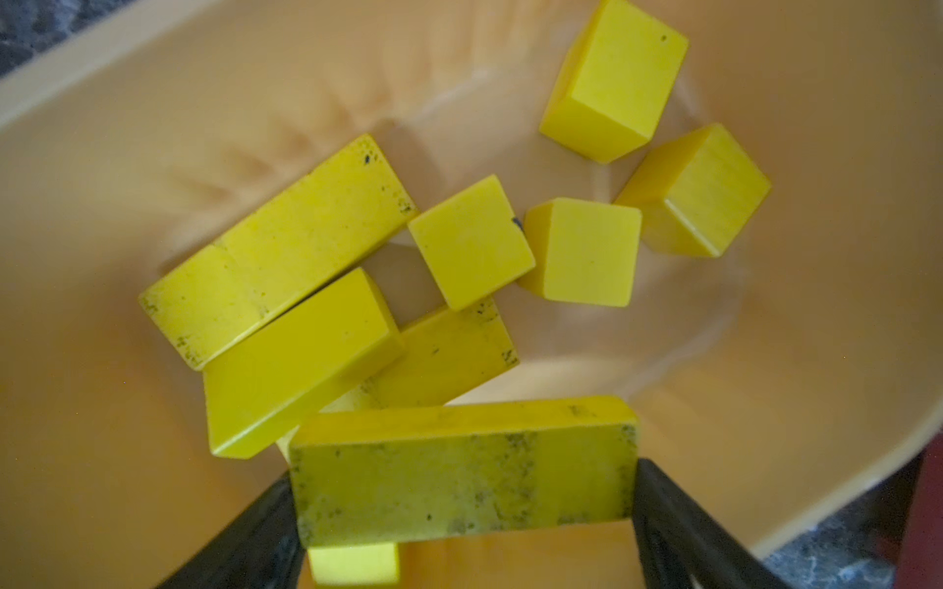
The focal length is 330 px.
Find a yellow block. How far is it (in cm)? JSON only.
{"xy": [309, 234], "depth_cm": 11.0}
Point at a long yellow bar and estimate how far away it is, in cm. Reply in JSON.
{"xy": [398, 475], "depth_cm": 7.9}
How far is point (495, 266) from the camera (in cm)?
10.2
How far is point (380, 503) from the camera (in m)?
0.079
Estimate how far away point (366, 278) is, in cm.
11.1
